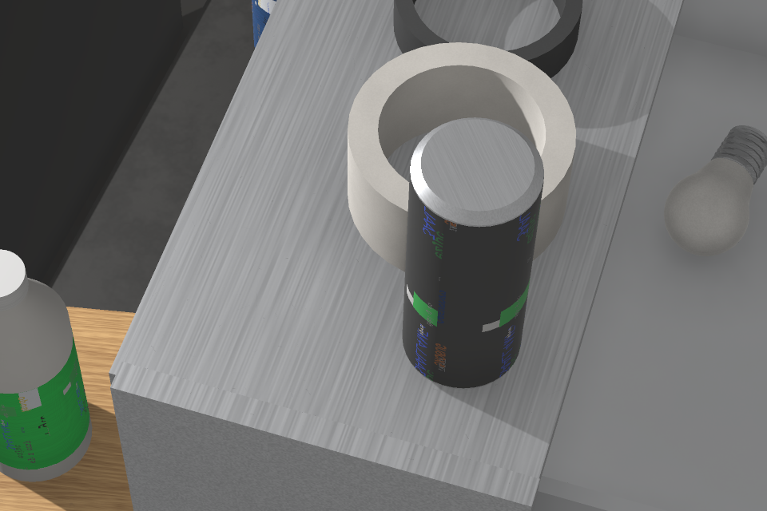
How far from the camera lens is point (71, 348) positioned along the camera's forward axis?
3.575 ft

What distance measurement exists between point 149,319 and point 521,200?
20.8cm

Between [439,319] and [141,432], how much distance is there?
0.16 m

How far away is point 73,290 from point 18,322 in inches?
7.30

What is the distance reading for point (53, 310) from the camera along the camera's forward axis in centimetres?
106.9

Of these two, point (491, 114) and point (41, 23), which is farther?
point (41, 23)

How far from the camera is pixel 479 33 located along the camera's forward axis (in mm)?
1004

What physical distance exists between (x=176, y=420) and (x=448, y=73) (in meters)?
0.20

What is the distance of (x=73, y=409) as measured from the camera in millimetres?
1124

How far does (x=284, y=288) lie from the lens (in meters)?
0.92

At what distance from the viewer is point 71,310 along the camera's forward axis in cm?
122.3

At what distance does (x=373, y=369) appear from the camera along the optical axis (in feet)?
2.93

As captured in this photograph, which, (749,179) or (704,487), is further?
(749,179)

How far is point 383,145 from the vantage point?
3.094ft

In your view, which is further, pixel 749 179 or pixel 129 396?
pixel 749 179

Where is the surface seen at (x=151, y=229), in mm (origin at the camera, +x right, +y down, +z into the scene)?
(-145, -16, 1259)

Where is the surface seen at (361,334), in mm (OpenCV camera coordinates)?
(-10, 35, 904)

